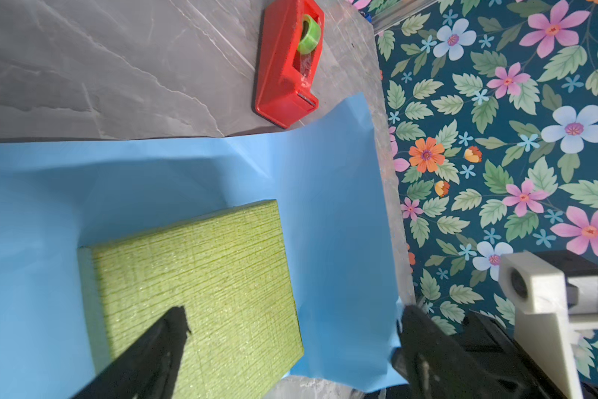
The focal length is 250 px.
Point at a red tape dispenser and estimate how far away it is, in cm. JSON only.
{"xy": [292, 36], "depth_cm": 29.8}
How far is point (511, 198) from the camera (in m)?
0.565
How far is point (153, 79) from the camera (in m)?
0.231
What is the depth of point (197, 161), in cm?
25.1
